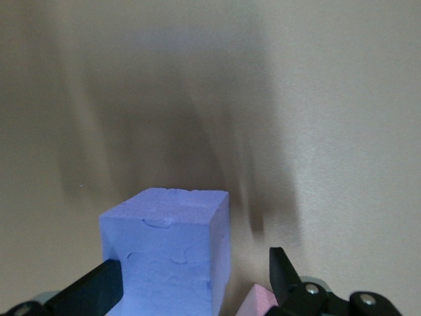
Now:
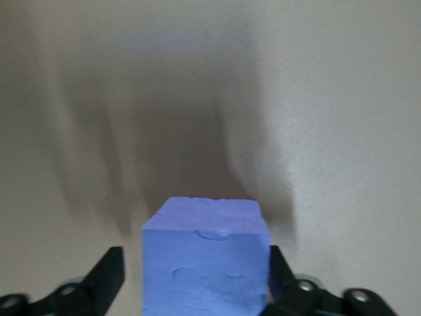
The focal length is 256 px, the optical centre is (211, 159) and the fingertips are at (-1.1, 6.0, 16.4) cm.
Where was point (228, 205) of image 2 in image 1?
[195, 196]
